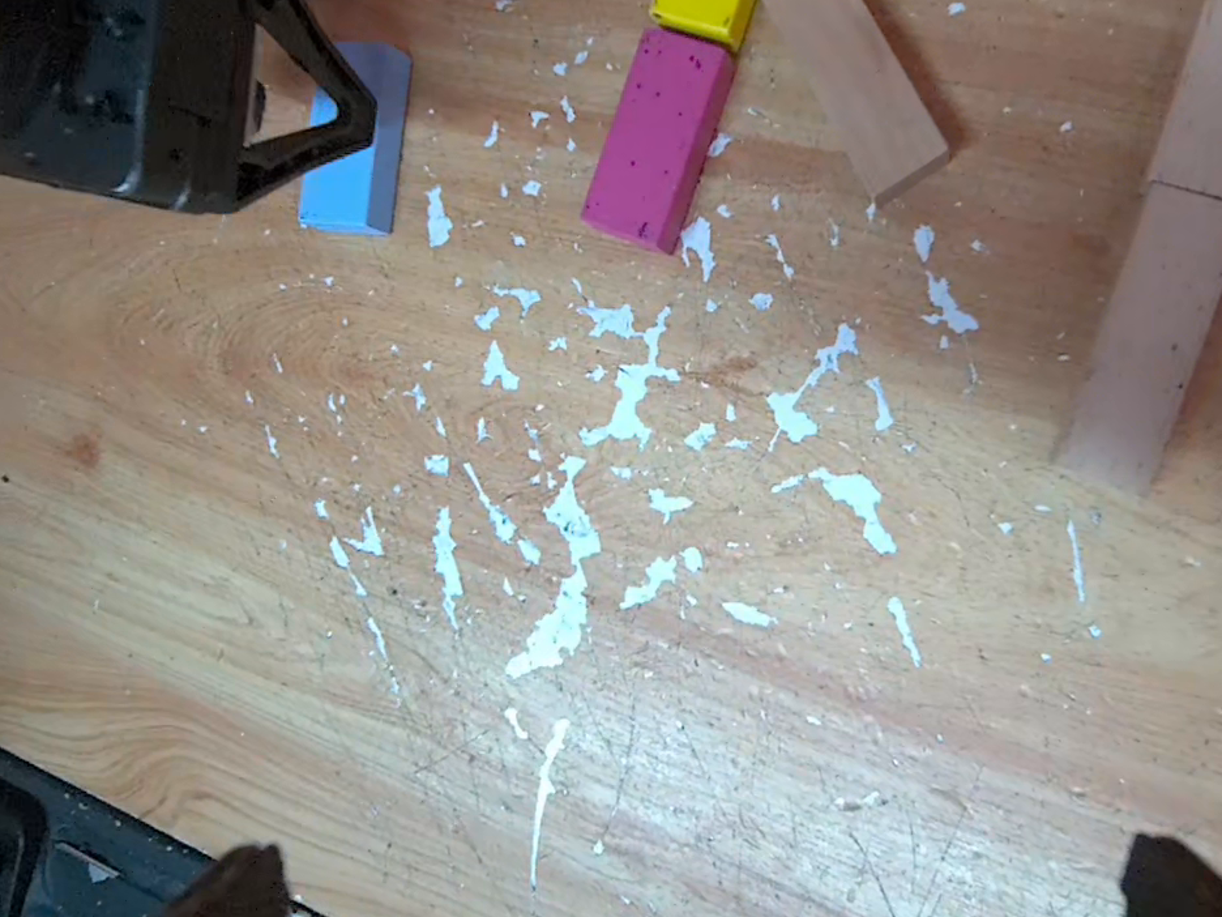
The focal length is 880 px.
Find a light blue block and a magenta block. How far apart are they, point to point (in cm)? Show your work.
Light blue block: pixel (346, 195), depth ≈ 31.1 cm
Magenta block: pixel (676, 86), depth ≈ 27.3 cm
Difference across the image ≈ 12.1 cm
Depth difference = 31.1 - 27.3 = 3.8 cm
Total distance = √(difference across the image² + depth difference²) = √(12.1² + 3.8²) = 12.7 cm
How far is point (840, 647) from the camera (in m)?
0.263
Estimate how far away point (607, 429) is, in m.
0.288
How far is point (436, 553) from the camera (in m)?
0.303
